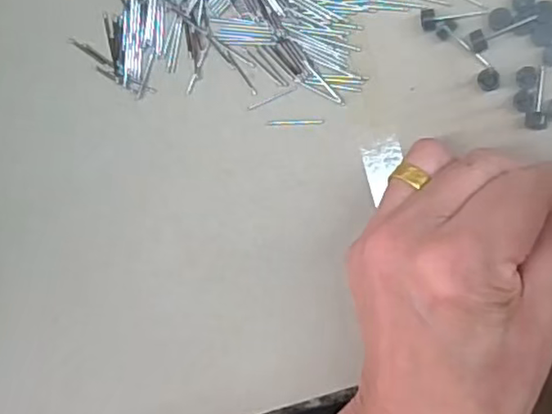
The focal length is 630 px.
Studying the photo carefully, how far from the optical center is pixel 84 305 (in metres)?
0.305

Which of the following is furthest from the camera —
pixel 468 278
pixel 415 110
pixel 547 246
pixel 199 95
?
pixel 199 95

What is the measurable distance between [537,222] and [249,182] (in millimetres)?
128

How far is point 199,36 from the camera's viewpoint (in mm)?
281

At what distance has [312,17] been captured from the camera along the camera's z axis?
265 millimetres

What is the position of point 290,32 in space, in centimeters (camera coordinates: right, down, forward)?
(0.6, -7.6, 26.9)

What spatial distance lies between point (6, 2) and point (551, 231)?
27.5 centimetres

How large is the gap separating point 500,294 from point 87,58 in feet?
0.693

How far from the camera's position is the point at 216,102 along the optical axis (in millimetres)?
282

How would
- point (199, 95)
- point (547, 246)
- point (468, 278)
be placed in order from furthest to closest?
point (199, 95) > point (547, 246) > point (468, 278)

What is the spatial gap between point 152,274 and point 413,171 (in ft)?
0.434

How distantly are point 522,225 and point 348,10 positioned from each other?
0.398 ft

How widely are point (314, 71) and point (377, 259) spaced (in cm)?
9.7

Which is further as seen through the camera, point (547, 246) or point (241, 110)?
point (241, 110)

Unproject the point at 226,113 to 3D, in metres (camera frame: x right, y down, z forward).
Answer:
(-0.022, -0.042, 0.281)

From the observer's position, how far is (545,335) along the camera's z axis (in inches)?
8.08

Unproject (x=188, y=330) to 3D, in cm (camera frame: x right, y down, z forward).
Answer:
(-3.8, 5.4, 29.4)

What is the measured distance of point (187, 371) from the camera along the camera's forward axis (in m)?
0.294

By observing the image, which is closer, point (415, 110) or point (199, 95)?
point (415, 110)

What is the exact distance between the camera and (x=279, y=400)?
0.281 metres

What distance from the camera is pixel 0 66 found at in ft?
1.046

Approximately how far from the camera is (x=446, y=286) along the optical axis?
189mm

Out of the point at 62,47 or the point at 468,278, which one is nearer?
the point at 468,278
